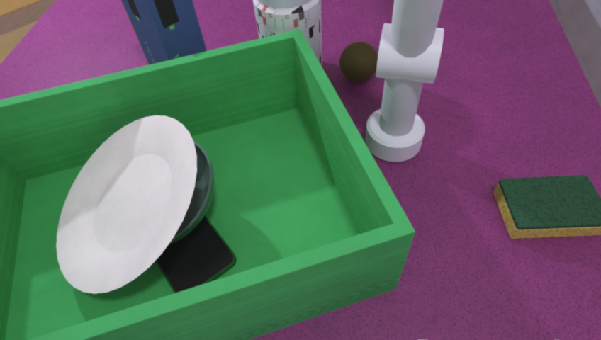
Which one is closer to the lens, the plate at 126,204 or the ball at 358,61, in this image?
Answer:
The plate
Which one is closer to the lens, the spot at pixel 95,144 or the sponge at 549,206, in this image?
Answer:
The sponge at 549,206
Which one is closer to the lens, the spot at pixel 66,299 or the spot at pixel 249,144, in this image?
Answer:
The spot at pixel 66,299
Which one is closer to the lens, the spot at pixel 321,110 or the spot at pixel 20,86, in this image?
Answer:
The spot at pixel 321,110
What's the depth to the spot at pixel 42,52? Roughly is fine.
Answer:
0.71 m
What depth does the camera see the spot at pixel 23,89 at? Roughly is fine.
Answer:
0.65 m
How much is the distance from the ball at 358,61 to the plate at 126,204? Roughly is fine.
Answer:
0.36 m
